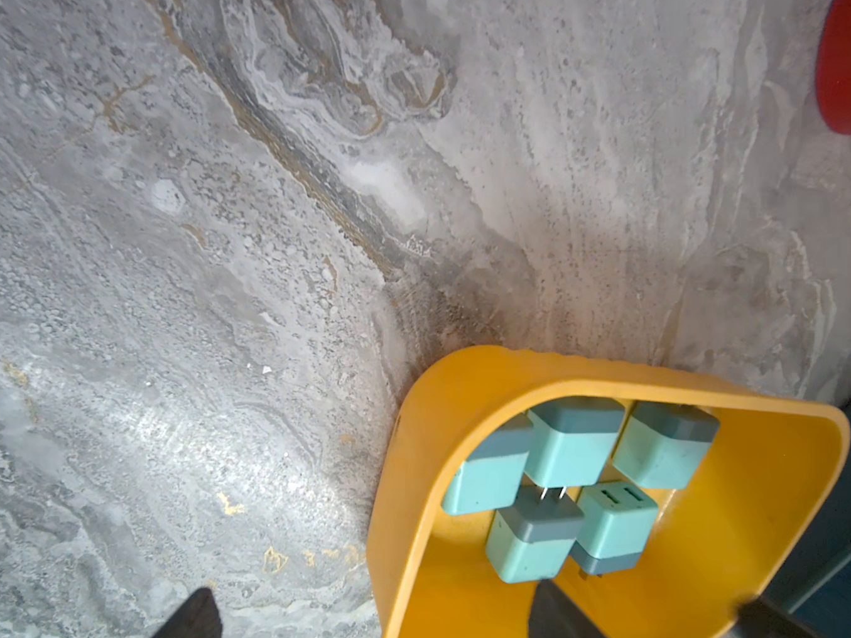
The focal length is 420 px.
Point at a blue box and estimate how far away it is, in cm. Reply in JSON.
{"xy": [537, 527], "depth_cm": 22.6}
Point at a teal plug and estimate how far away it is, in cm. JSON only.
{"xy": [667, 437], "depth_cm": 22.7}
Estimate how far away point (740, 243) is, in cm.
22.9
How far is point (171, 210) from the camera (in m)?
0.147
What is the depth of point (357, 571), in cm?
23.9
